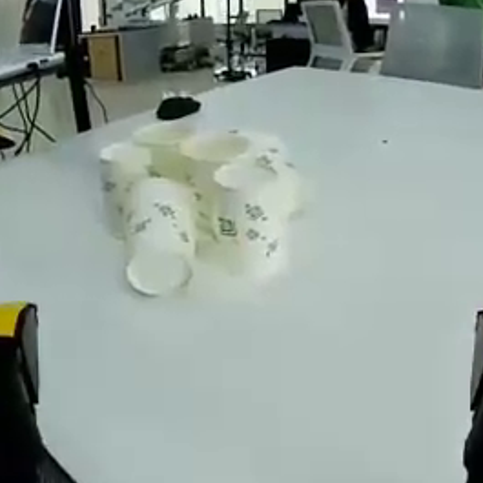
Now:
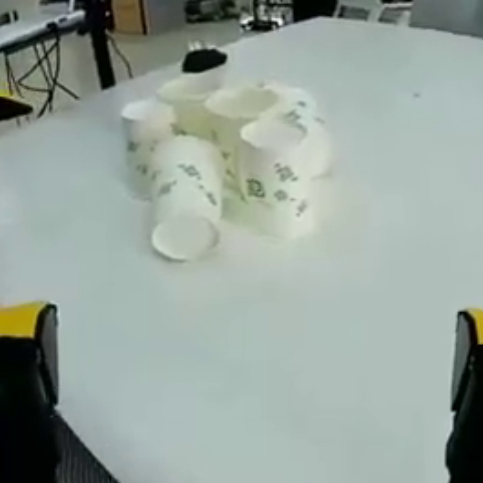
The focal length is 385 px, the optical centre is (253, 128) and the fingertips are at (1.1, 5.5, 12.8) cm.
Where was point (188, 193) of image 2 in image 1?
[162, 232]
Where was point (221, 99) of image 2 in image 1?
[194, 144]
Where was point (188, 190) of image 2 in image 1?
[162, 228]
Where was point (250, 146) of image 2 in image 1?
[223, 188]
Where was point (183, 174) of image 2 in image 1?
[157, 212]
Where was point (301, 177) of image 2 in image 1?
[272, 217]
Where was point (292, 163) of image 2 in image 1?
[263, 203]
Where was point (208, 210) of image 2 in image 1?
[182, 247]
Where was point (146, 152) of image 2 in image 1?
[122, 192]
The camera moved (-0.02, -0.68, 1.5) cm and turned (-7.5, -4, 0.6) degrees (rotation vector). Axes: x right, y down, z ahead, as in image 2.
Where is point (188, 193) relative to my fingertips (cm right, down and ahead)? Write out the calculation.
Match in image 1: (162, 232)
Lens distortion: too large to triangulate
Estimated depth ≈ 28.3 cm
Right of the camera ≈ -4.9 cm
Down from the camera ≈ 4.9 cm
Offset = (right, down, depth) - fingertips = (-4.9, 4.9, 28.3) - (1.1, 5.5, 12.8) = (-6.0, -0.6, 15.5) cm
Between the fingers? no
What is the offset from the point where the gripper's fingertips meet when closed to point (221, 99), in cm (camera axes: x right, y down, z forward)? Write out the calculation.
Match in image 1: (194, 144)
Lens distortion: small
Without the rotation = (194, 144) rotated by (7.5, 4, -0.6) degrees = (221, 94)
Parallax in y = 94 - 99 = -5 px, too small to triangulate
Estimated depth ≈ 37.8 cm
Right of the camera = (x - centre x) · depth / focal length = (221 - 253) · 37.8 / 385 = -3.1 cm
Down from the camera = (y - centre y) · depth / focal length = (99 - 128) · 37.8 / 385 = -2.8 cm
Offset = (right, down, depth) - fingertips = (-3.1, -2.8, 37.8) - (1.1, 5.5, 12.8) = (-4.2, -8.3, 25.0) cm
Between the fingers? no
